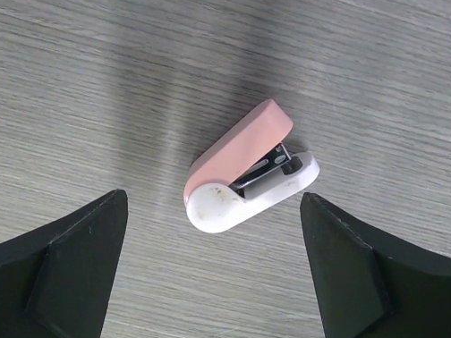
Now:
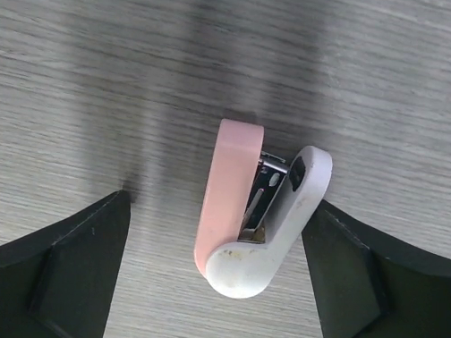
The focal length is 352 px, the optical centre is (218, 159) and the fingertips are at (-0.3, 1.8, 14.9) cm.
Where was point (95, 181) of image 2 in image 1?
[104, 132]
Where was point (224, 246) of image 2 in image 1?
[217, 184]
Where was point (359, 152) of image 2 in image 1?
[318, 110]
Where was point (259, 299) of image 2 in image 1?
[240, 248]
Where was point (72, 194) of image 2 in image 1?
[83, 144]
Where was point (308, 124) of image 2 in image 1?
[277, 86]
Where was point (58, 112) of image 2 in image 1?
[80, 71]
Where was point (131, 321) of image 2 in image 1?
[127, 270]
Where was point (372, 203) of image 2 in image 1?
[332, 156]
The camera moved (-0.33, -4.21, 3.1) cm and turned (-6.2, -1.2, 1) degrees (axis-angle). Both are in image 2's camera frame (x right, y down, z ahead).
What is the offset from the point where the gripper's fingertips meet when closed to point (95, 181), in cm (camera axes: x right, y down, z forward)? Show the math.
Match in image 1: (104, 132)
Lens distortion: small
Without the rotation = (104, 132) rotated by (6.2, 1.2, -1) degrees = (110, 95)
Disparity in y = 95 - 181 = -86 px
Pixels from centre = 95 - 159 = -64 px
Depth = (focal length * move down - pixels from centre * move ahead) / disparity = (352 * (-4.21) - (-64) * 3.1) / (-86) = (-1481.92 - (-198.4)) / (-86) = -1283.52 / (-86) = 14.9 cm
Right of the camera = (x - centre x) * depth / focal length = (95 - 218) * 14.9 / 352 = -5.2 cm
Down from the camera = (y - centre y) * depth / focal length = (181 - 159) * 14.9 / 352 = 0.9 cm
From the fingertips = (right, down, depth) - fingertips = (-5.2, 0.9, 14.9) - (-0.3, 1.8, 14.9) = (-4.9, -0.9, 0.0) cm
Between the fingers? maybe
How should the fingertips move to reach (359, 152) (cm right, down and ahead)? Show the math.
Match in image 1: (318, 110)
Lens distortion: small
Without the rotation = (318, 110) rotated by (6.2, 1.2, -1) degrees = (327, 68)
Disparity in y = 68 - 152 = -84 px
Pixels from centre = 68 - 159 = -91 px
Depth = (focal length * move down - pixels from centre * move ahead) / disparity = (352 * (-4.21) - (-91) * 3.1) / (-84) = (-1481.92 - (-282.1)) / (-84) = -1199.82 / (-84) = 14.3 cm
Right of the camera = (x - centre x) * depth / focal length = (359 - 218) * 14.3 / 352 = 5.7 cm
Down from the camera = (y - centre y) * depth / focal length = (152 - 159) * 14.3 / 352 = -0.3 cm
From the fingertips = (right, down, depth) - fingertips = (5.7, -0.3, 14.3) - (-0.3, 1.8, 14.9) = (6.0, -2.1, -0.6) cm
Between the fingers? no
